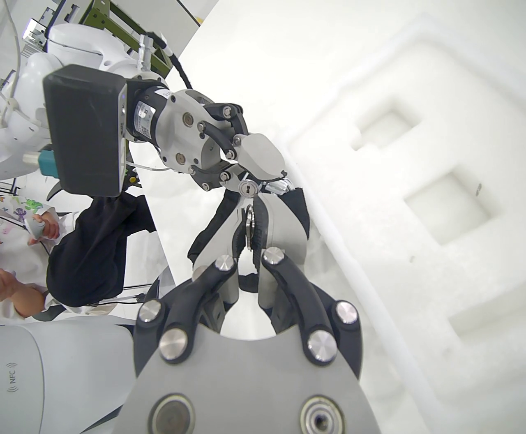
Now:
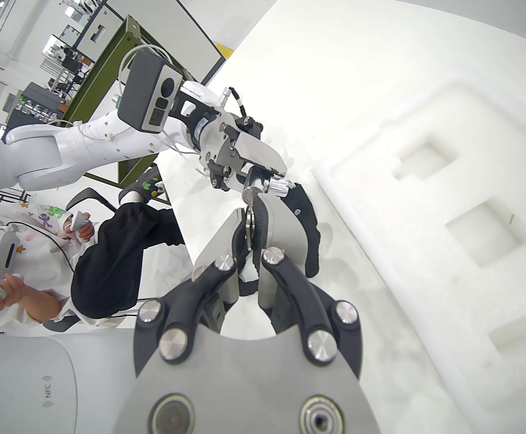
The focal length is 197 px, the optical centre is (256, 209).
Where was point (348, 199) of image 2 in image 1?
[304, 174]
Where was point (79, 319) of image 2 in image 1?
[64, 309]
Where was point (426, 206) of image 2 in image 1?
[383, 178]
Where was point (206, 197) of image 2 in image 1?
[174, 180]
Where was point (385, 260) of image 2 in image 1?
[339, 239]
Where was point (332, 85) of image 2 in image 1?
[298, 51]
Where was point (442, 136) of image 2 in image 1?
[405, 99]
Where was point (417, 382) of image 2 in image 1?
[374, 366]
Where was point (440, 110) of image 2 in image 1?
[404, 70]
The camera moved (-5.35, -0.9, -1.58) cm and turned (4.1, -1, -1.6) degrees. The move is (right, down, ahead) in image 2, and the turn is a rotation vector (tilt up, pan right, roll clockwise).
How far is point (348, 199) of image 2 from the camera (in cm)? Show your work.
In image 1: (304, 174)
Lens distortion: small
With the camera's turn undone = (304, 174) rotated by (-4.1, 1, 1.6) degrees = (308, 190)
Disparity in x = 308 - 348 = -40 px
Pixels from centre = 308 - 256 = 52 px
Depth = (focal length * move right - pixels from centre * move ahead) / disparity = (197 * (-5.35) - 52 * (-1.58)) / (-40) = (-1053.95 - (-82.16)) / (-40) = -971.79 / (-40) = 24.3 cm
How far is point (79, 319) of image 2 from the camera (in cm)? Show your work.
In image 1: (64, 309)
Lens distortion: too large to triangulate
Estimated depth: about 67.6 cm
